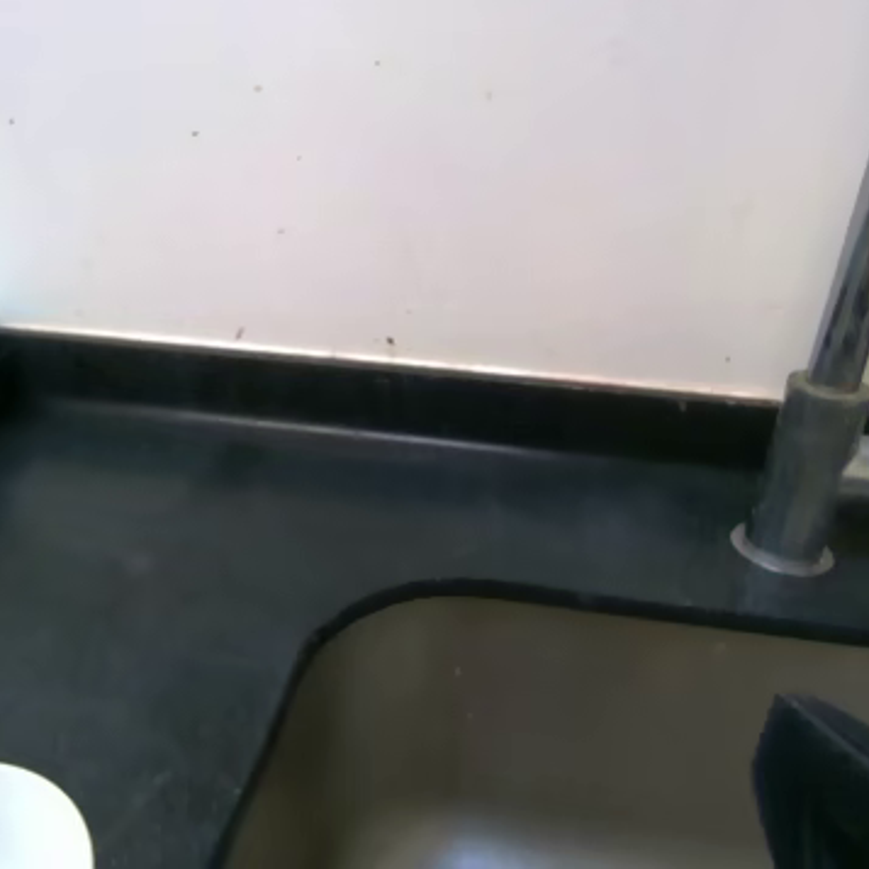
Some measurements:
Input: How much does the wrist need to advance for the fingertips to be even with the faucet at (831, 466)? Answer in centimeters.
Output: 25.6 centimeters
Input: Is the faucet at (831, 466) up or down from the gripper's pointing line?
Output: down
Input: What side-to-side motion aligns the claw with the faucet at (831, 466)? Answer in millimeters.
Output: right 213 millimeters
